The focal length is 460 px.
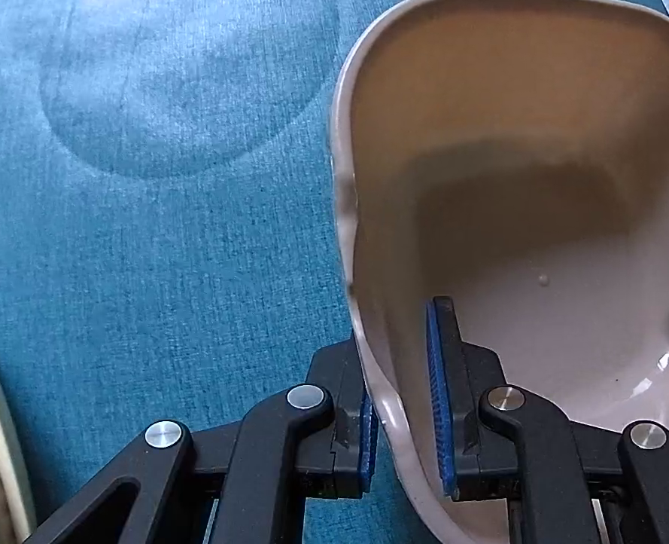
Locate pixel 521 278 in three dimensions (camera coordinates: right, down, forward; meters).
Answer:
(0.065, 0.004, 0.154)

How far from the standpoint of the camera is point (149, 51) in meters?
0.166

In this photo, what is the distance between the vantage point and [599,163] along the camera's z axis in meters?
0.156

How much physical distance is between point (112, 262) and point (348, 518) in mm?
114

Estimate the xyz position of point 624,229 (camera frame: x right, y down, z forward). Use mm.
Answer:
(114, -14, 158)

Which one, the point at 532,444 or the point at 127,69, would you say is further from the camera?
the point at 127,69

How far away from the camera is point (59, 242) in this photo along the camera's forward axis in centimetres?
14.8

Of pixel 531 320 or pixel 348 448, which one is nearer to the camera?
pixel 348 448

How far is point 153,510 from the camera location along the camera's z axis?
0.059 m

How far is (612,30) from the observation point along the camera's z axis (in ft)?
0.368

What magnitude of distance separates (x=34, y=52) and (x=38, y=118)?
38 millimetres

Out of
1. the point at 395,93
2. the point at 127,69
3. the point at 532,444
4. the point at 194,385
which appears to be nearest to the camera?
the point at 532,444

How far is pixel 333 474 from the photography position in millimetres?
71

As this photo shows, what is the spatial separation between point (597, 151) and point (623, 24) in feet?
0.182

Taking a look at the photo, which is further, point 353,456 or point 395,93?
point 395,93

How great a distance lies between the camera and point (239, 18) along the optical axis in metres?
0.173

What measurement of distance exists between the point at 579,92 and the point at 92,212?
17.8 centimetres

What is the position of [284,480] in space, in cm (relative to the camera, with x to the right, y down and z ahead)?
(-0.8, 3.2, 6.6)

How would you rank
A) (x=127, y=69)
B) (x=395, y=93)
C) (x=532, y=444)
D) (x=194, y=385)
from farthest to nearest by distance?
(x=127, y=69), (x=194, y=385), (x=395, y=93), (x=532, y=444)

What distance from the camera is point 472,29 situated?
0.111 metres

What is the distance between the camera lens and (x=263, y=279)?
15.2cm
